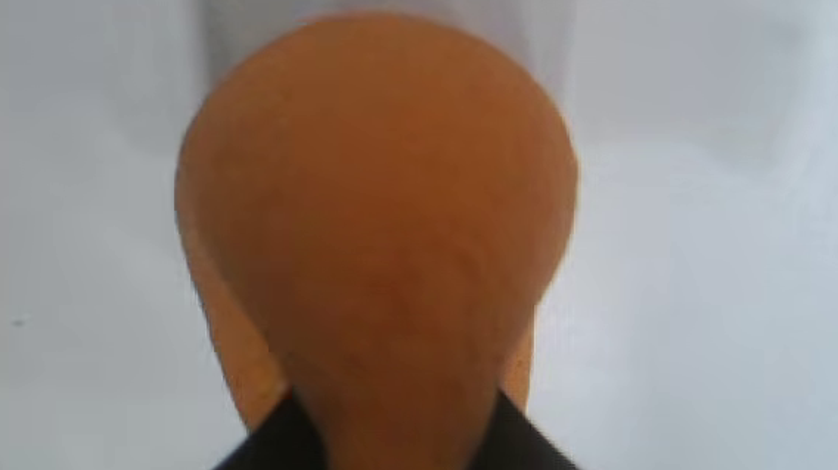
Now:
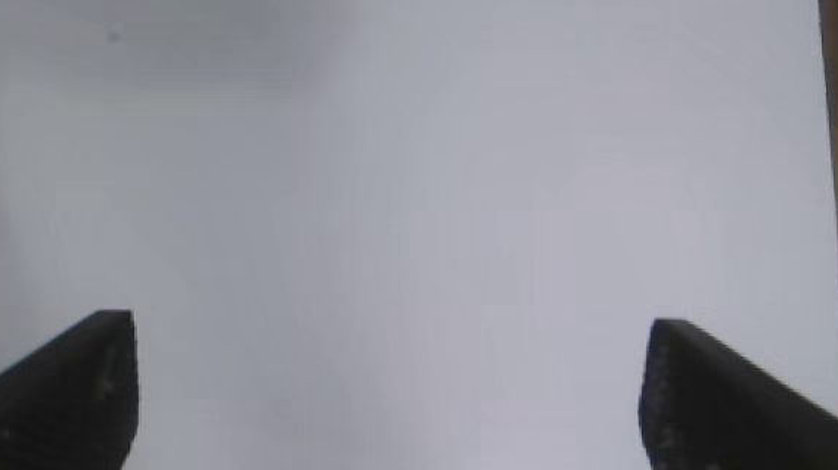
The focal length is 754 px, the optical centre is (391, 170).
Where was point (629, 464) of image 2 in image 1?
out of view
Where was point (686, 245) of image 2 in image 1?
out of view
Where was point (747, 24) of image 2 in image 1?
out of view
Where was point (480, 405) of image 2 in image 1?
out of view
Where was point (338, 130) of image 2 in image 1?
out of view
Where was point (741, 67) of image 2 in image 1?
out of view
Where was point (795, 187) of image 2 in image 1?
out of view
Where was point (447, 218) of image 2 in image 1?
out of view
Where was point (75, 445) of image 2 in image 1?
on the gripper
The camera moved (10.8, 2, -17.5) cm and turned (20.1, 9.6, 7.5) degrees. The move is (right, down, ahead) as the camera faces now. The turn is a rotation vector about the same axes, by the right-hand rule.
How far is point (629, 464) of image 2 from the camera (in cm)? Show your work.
Match in image 1: out of view, so can't triangulate
Depth ≈ 33.2 cm
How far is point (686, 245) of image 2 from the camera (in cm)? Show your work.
Match in image 1: out of view, so can't triangulate
Depth ≈ 32.0 cm
